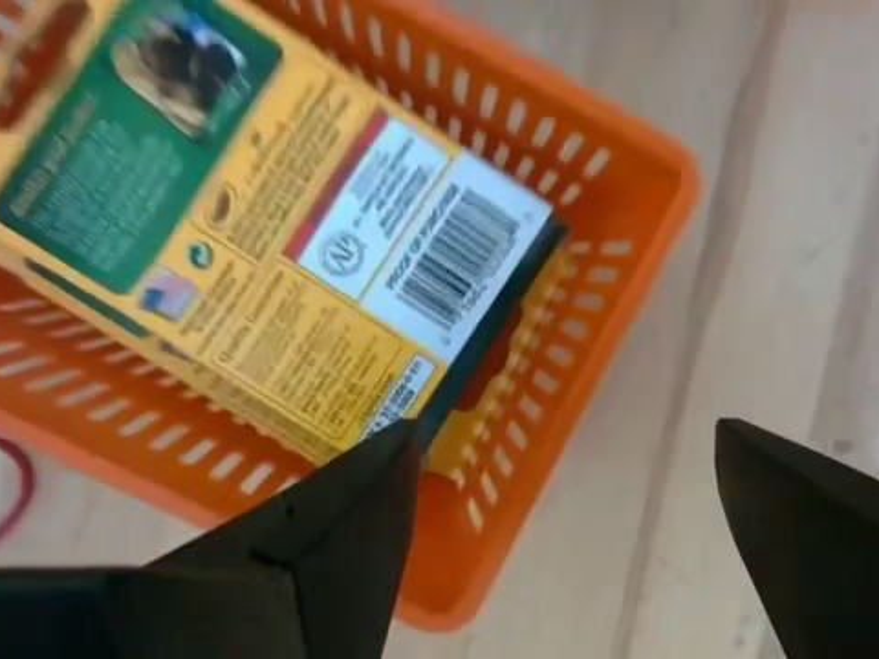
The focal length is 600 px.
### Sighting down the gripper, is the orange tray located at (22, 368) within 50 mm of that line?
Nope.

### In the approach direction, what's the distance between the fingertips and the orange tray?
~15 mm.

